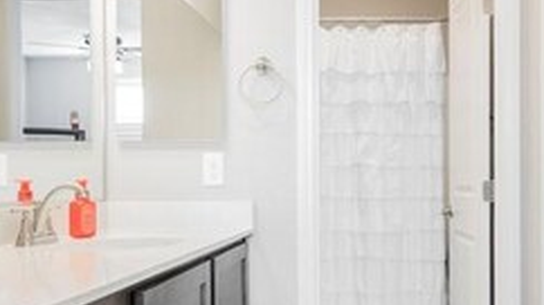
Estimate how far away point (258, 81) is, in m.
2.246
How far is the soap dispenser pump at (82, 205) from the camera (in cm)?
187.2
